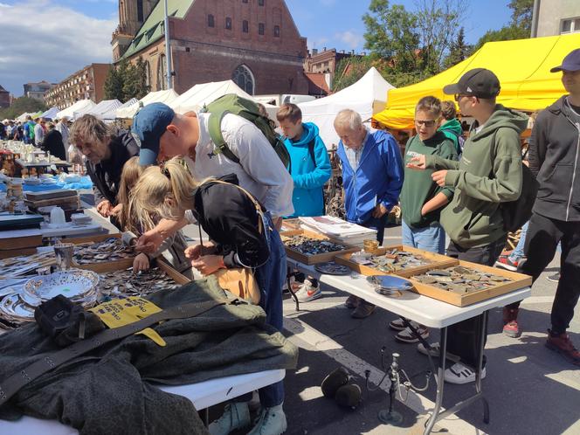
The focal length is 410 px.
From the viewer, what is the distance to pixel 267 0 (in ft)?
142

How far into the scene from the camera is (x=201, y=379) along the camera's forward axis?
1250mm

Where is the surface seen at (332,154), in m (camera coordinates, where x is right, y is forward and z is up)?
(0.88, 8.61, 1.32)

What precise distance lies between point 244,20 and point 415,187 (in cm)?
4388

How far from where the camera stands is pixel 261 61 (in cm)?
4178

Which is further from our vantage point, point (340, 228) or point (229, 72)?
point (229, 72)

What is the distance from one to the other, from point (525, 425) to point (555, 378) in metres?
0.62

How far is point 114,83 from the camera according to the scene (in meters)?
35.6

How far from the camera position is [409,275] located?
210 centimetres

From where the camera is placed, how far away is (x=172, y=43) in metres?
37.5

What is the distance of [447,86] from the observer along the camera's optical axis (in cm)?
244

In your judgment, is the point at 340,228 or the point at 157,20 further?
the point at 157,20

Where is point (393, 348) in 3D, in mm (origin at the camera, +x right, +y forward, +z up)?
(761, 3035, -967)

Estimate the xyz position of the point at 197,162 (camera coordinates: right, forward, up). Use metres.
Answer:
(-0.46, 2.08, 0.28)

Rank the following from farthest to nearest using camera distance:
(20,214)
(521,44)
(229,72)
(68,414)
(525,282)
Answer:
(229,72), (521,44), (20,214), (525,282), (68,414)

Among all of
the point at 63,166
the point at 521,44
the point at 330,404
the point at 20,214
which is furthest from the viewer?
the point at 63,166

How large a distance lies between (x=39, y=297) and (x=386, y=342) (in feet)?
7.71

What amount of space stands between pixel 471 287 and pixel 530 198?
0.79m

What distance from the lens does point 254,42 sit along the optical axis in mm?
41938

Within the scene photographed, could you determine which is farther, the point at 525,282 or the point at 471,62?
the point at 471,62

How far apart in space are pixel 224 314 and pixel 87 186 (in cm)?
725

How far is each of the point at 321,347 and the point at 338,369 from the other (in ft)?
1.88

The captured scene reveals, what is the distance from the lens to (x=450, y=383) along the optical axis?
2.58 metres
